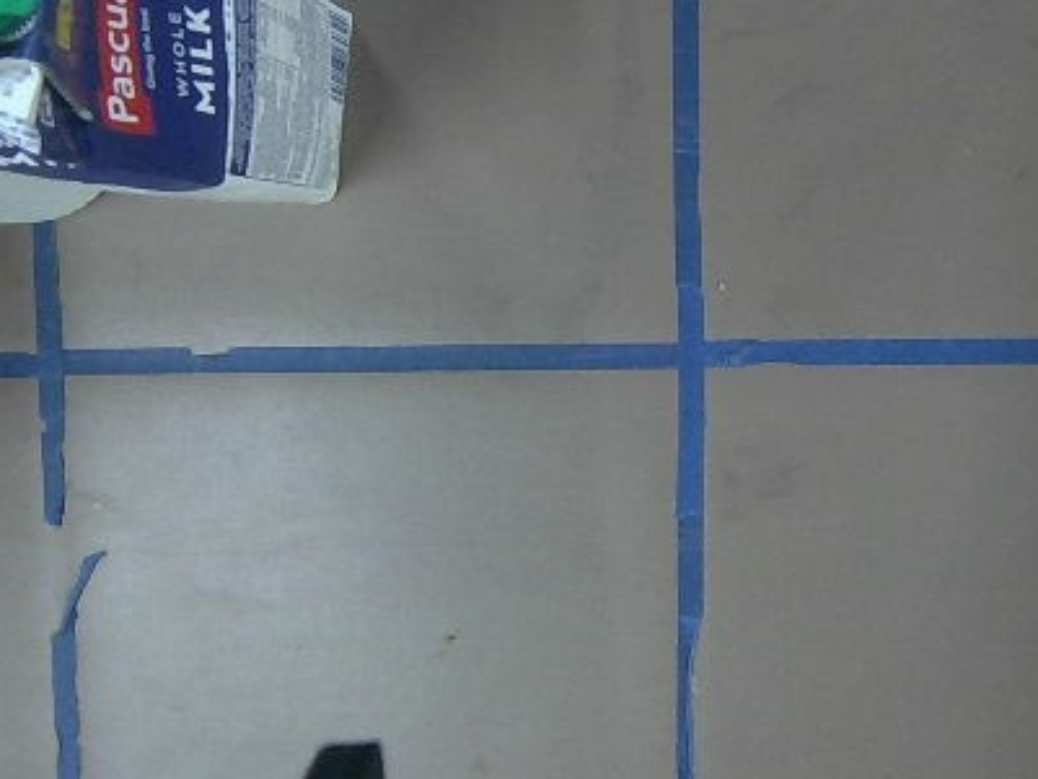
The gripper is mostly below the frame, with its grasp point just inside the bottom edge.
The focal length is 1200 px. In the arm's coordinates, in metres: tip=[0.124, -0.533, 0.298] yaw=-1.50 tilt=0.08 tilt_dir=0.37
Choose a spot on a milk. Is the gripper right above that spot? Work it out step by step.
Milk: at (107, 58)
Going straight down, the gripper lands at: (708, 466)
Error right in the picture ≈ -0.143 m
Error up in the picture ≈ 0.121 m
Picture right, in the arm's axes = (cos(yaw), sin(yaw)) = (cos(-1.50), sin(-1.50)) = (0.071, -0.997)
Picture up, in the arm's axes = (-sin(yaw), cos(yaw)) = (0.997, 0.071)
Move = error right · picture right + error up · picture up = -0.143 · (0.071, -0.997) + 0.121 · (0.997, 0.071) = (0.110, 0.151) m
Goal = tip + move = (0.124, -0.533) + (0.110, 0.151) = (0.234, -0.382) m
Length of the move = √(0.110² + 0.151²) = 0.187 m
Lined up (within 0.02 m)? 0.187 ≥ 0.02, so no
